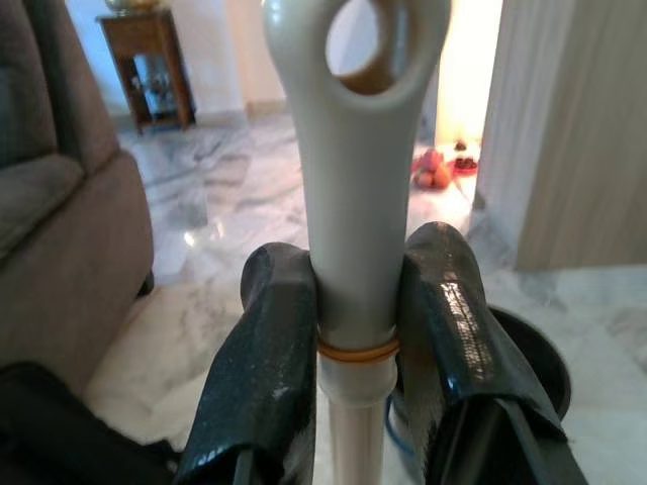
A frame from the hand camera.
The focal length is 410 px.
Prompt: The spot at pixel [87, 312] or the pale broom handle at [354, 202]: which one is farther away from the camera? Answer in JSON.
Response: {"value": "spot at pixel [87, 312]"}

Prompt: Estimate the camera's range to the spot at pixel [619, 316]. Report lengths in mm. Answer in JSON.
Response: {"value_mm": 1070}

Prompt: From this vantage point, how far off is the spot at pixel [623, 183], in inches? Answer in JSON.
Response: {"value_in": 42.7}

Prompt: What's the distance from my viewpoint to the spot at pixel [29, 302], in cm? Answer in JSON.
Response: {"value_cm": 80.0}

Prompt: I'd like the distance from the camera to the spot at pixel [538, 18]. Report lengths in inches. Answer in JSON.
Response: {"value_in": 40.3}

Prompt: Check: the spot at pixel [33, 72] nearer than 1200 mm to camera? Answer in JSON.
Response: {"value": true}

